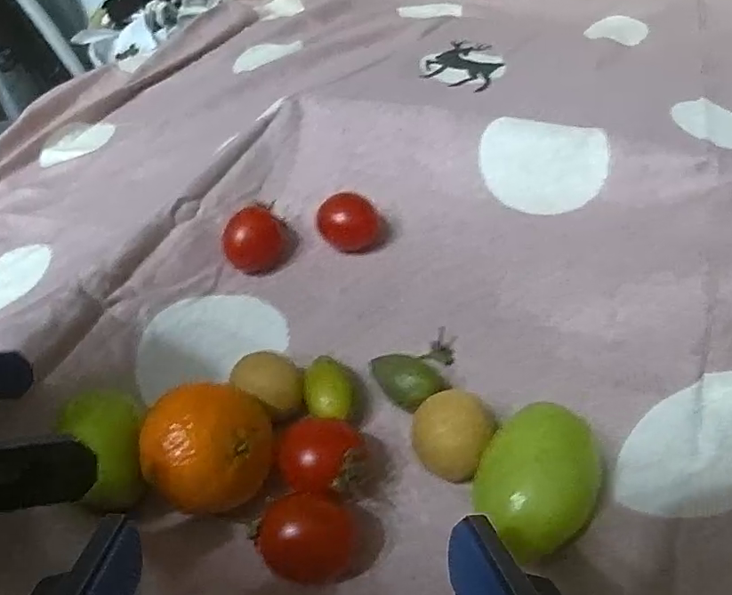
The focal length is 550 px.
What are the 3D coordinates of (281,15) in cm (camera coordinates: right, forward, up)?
(-8.6, 57.0, 32.9)

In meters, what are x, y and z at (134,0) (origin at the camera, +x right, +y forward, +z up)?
(-0.325, 0.690, 0.464)

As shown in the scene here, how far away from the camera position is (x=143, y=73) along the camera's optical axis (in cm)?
48.9

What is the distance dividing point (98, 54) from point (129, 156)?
45.2cm

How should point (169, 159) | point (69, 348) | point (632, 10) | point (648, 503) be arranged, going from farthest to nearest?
point (632, 10) → point (169, 159) → point (69, 348) → point (648, 503)

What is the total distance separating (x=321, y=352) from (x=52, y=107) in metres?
0.435

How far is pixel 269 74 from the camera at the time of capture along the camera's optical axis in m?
0.440

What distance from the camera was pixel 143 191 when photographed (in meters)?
0.340

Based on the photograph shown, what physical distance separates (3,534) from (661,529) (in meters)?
0.207

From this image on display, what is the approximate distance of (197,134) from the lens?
38.5 centimetres

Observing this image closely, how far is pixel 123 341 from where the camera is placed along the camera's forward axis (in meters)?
0.226

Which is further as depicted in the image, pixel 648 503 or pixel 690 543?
pixel 648 503

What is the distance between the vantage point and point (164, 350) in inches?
8.97

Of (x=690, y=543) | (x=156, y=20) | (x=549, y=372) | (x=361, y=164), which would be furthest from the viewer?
(x=156, y=20)

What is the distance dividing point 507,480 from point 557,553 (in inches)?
1.15

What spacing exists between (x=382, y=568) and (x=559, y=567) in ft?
0.175

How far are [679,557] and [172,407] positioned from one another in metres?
0.155

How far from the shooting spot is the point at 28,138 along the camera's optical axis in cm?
43.9

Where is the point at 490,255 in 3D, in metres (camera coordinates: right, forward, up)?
(0.057, 0.246, 0.020)

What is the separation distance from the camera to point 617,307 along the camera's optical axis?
0.205 meters

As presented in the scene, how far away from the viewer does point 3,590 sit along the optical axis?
13.3 centimetres

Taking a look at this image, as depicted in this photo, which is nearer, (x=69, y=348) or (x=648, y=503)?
(x=648, y=503)

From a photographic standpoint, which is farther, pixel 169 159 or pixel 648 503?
pixel 169 159
